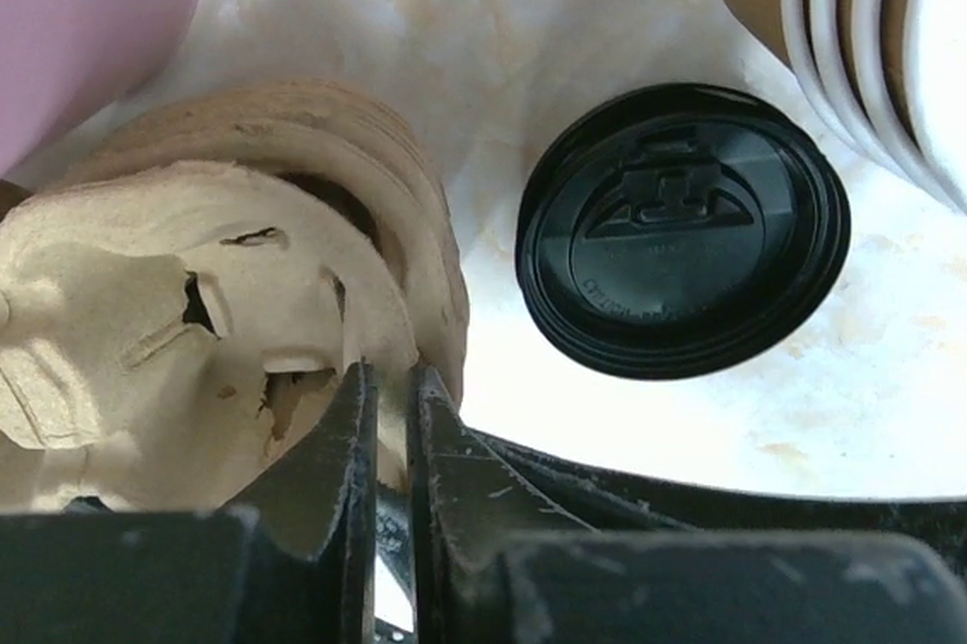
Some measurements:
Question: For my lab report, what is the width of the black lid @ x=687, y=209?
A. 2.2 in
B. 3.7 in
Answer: B

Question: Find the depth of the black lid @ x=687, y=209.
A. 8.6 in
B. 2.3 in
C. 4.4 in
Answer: A

